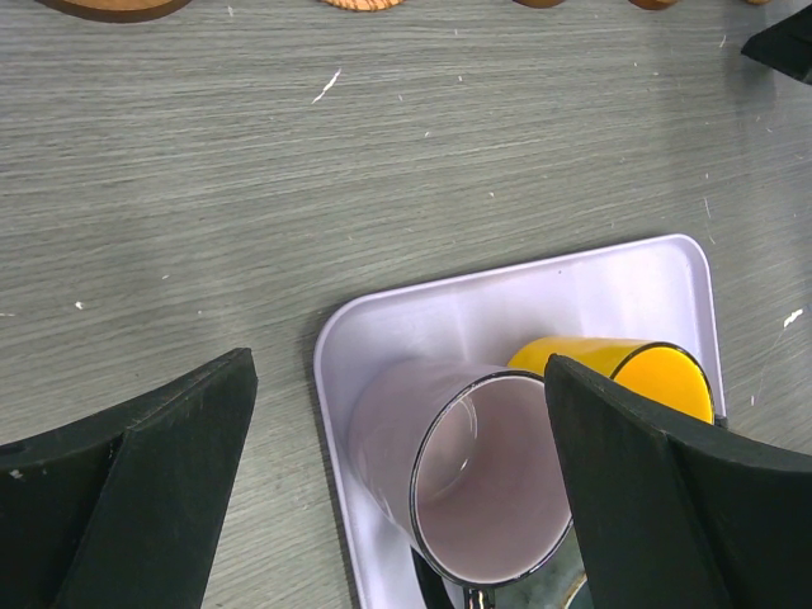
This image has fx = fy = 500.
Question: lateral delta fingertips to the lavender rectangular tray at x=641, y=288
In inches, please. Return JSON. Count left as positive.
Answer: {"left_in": -6.7}

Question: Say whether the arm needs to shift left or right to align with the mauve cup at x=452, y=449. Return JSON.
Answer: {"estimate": "right"}

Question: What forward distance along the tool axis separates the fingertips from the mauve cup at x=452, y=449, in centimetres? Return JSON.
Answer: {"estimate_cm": 3.4}

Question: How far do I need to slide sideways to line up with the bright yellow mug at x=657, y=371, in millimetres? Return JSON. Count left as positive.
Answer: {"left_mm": -134}

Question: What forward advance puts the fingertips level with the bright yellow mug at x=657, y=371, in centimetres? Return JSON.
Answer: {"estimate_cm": 5.7}

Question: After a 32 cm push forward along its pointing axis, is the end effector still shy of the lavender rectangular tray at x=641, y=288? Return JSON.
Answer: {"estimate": false}

